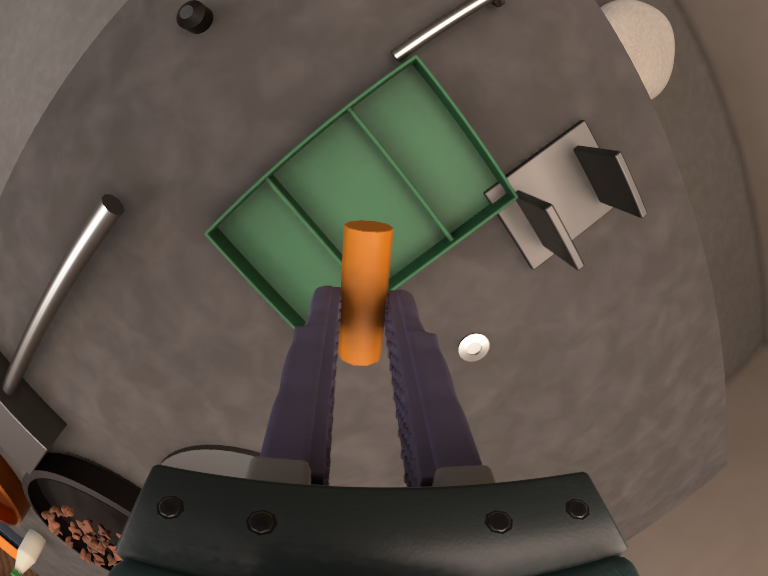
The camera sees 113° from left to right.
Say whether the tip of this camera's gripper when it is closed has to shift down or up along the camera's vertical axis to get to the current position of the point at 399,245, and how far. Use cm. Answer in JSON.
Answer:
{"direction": "up", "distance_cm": 4.4}

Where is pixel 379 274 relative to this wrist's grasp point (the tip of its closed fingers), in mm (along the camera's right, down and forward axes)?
(7, -13, -14)

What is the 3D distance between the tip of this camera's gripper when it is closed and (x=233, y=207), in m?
0.178

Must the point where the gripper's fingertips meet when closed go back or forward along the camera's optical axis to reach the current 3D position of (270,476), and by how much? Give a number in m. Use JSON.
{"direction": "back", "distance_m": 0.102}

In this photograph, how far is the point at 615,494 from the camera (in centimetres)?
52.3

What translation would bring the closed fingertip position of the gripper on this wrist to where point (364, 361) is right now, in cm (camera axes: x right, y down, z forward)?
(0.1, 2.5, 0.0)

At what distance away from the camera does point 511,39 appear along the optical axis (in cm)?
26.9

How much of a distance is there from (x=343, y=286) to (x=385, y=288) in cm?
1.7

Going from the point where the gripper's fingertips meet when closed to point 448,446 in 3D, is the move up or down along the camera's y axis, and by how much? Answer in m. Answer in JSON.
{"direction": "down", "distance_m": 0.028}

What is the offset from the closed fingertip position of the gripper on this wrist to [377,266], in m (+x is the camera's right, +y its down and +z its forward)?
(0.007, -0.016, -0.016)

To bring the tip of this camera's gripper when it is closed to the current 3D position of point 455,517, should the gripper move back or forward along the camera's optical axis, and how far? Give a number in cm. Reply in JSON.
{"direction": "back", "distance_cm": 11.5}

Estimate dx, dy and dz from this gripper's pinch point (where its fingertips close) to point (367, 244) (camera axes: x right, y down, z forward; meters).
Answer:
(0.003, -0.024, -0.020)

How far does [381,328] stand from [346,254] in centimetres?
3.6

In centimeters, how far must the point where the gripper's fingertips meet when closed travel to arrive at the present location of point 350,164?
17.4

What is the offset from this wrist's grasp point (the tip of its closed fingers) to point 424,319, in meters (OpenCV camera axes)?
(0.047, 0.022, 0.198)

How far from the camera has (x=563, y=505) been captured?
0.055m

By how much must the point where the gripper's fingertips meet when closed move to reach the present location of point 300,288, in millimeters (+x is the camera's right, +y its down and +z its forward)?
(-66, -7, 175)

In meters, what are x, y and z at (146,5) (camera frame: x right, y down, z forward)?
(-0.212, -0.252, 0.234)

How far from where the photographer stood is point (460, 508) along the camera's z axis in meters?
0.055

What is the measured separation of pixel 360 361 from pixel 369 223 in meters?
0.060
